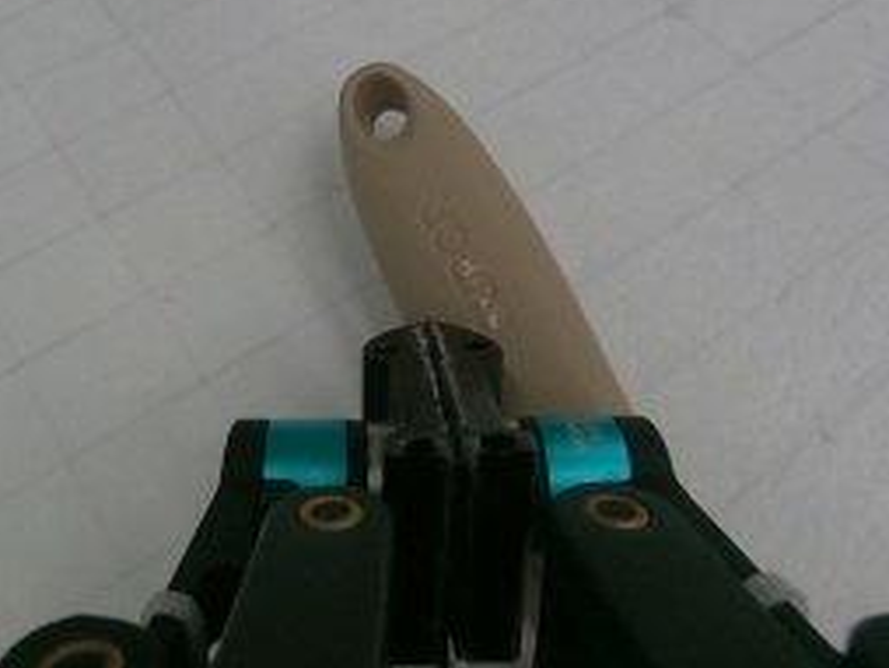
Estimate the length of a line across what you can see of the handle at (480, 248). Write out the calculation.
Real size ≈ 2.0 cm
Edges: (396, 295), (531, 221)
Size in pixels = sqrt((531 - 396)^2 + (295 - 221)^2) = 154 px
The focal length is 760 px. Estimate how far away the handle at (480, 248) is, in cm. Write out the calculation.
Depth = focal length * real size / size in pixels = 760 * 2.0 / 154 = 9.9 cm
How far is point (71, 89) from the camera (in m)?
0.148
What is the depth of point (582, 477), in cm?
7.6
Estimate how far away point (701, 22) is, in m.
0.150
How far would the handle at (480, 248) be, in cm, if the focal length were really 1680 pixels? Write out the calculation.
Depth = focal length * real size / size in pixels = 1680 * 2.0 / 154 = 21.8 cm
